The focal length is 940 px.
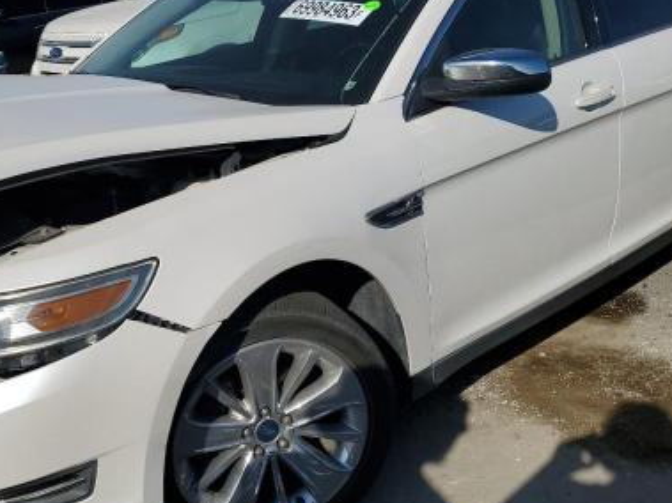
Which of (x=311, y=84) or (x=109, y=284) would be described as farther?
(x=311, y=84)

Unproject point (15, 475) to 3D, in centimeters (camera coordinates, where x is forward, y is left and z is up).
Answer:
(217, 76, -53)

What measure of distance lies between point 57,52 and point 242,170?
5.76 metres

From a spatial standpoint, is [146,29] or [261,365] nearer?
[261,365]

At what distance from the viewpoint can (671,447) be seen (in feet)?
11.1

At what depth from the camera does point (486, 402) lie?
146 inches

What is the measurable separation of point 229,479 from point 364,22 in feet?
5.29

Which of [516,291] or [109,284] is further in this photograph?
[516,291]

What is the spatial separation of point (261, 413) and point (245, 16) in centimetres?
176

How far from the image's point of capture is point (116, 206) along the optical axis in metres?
2.76

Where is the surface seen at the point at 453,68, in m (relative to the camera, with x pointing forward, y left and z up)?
(2.93, -0.35, 0.56)

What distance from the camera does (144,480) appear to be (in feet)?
7.76

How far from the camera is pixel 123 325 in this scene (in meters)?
2.23

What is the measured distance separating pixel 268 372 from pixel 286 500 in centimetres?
44

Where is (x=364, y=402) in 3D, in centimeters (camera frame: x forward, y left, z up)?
(285, -8, -46)

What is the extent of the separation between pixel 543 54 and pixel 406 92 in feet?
2.70

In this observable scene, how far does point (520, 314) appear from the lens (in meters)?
3.44

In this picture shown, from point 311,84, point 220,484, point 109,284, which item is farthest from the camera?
point 311,84

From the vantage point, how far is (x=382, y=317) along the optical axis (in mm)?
2900

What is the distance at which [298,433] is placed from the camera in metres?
2.75

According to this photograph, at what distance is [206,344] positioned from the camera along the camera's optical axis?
2.41m

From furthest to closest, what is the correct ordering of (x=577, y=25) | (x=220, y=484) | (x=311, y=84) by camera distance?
(x=577, y=25)
(x=311, y=84)
(x=220, y=484)

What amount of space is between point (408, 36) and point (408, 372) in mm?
1091
